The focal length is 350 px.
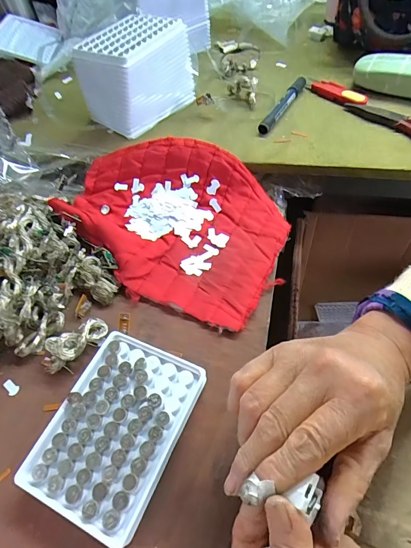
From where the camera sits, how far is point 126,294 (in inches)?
14.31

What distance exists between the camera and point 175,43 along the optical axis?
477 mm

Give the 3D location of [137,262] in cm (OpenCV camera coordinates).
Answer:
(-7.3, -1.2, 37.7)

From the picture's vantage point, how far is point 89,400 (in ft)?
0.914

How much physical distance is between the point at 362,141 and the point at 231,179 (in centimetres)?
15.9

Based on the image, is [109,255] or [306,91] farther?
[306,91]

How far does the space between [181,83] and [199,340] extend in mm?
385

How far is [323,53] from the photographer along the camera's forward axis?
576mm

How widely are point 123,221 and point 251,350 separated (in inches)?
8.81

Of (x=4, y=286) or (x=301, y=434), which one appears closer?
(x=301, y=434)

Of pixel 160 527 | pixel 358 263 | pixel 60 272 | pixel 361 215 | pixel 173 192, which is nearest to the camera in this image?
pixel 160 527

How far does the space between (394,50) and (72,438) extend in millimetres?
596

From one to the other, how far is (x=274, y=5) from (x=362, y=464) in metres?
0.825

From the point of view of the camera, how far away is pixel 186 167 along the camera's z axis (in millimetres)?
431

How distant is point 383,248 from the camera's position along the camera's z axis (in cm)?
72.6

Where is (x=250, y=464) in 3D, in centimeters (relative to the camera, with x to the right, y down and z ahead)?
(2.5, 10.5, 19.5)

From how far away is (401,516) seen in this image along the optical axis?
0.251m

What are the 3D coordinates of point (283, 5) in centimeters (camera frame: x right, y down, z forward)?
(15.4, -52.9, 69.3)

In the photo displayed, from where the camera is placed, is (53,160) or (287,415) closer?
(287,415)

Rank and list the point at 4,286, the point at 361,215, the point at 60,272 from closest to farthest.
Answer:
1. the point at 4,286
2. the point at 60,272
3. the point at 361,215

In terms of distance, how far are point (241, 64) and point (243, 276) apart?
0.389 m

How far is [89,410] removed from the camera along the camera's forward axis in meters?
0.277

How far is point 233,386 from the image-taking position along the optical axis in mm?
223
